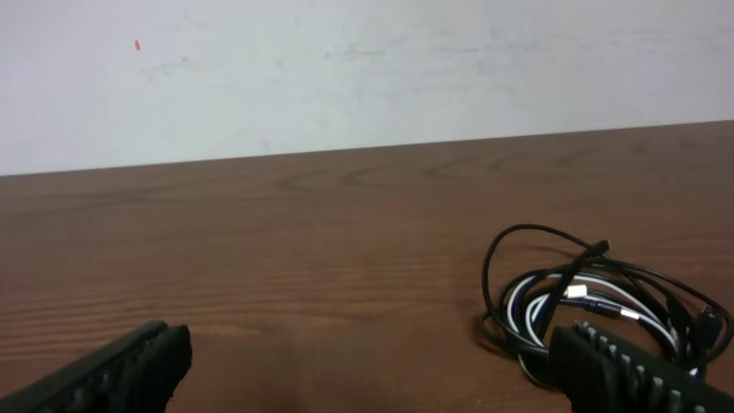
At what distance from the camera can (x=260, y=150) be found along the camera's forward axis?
1.972ft

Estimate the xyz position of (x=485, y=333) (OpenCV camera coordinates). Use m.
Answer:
(0.090, 0.097, 0.301)

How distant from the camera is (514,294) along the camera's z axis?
0.328 metres

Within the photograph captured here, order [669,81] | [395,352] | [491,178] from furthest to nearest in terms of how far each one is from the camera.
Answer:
[669,81], [491,178], [395,352]

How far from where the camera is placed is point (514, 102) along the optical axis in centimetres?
62.1

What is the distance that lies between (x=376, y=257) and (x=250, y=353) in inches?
5.72

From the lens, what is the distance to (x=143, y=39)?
0.509 metres

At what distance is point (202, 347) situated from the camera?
0.995 ft

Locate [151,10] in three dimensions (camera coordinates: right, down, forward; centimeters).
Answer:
(-26.9, -24.4, 49.4)

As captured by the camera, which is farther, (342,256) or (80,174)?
(80,174)

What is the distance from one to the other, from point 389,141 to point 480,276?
12.51 inches

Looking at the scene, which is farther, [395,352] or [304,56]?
[304,56]

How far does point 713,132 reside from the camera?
645mm

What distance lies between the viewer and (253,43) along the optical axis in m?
0.527

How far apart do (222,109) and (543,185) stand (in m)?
0.448

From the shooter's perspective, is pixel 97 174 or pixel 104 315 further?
pixel 97 174

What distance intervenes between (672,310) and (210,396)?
34.4 cm

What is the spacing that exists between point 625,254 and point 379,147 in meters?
0.363

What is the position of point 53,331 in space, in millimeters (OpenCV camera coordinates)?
(-252, 100, 321)

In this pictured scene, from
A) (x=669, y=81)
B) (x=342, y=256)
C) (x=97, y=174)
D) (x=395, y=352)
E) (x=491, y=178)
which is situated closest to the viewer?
(x=395, y=352)

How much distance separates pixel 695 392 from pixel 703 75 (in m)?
0.814

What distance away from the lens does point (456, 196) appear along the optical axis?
485mm

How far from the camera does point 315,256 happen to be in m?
0.393
